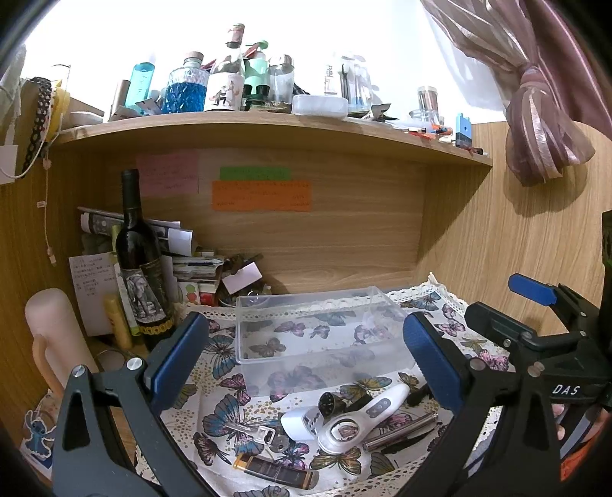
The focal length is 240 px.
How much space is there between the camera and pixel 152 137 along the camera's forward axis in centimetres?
25.5

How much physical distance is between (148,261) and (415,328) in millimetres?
320

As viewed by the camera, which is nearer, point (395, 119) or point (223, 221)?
point (395, 119)

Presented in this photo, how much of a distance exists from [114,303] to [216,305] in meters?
0.191

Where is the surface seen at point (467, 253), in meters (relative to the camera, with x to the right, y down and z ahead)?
(0.360, 0.014, 0.431)

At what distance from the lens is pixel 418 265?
60.3 centimetres

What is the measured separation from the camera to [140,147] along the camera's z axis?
1.047ft

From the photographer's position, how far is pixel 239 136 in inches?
12.41

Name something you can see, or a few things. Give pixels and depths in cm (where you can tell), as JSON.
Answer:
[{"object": "silver pen", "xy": [402, 430], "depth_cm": 19.9}, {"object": "cluttered shelf", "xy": [268, 126], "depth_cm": 25.2}, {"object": "clear plastic box", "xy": [314, 329]}, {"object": "dark lighter", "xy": [275, 472]}, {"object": "dark wine bottle", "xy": [140, 264], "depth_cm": 26.1}, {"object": "butterfly-print cloth", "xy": [226, 386], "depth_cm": 26.3}]

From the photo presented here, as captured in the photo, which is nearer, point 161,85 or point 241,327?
point 241,327

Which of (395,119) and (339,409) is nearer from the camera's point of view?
(339,409)

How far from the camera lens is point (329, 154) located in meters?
0.476

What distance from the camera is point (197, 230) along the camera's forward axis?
1.482 ft

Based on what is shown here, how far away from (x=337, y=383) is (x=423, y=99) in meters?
0.617

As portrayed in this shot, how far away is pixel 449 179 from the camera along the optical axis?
0.470m

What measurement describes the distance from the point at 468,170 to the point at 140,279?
0.640 metres

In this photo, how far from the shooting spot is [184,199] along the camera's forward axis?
42.7 cm

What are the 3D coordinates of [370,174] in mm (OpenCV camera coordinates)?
(151, -168, 512)
